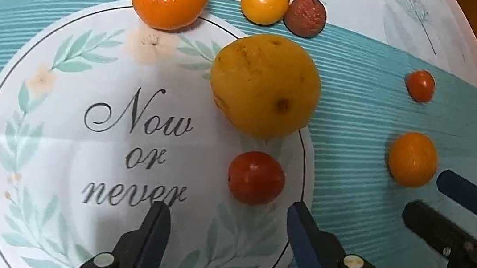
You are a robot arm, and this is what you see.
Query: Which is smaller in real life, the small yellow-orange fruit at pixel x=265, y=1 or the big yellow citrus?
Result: small yellow-orange fruit
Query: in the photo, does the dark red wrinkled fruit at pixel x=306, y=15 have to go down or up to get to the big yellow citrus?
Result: down
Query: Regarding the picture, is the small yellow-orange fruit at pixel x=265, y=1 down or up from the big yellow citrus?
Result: up
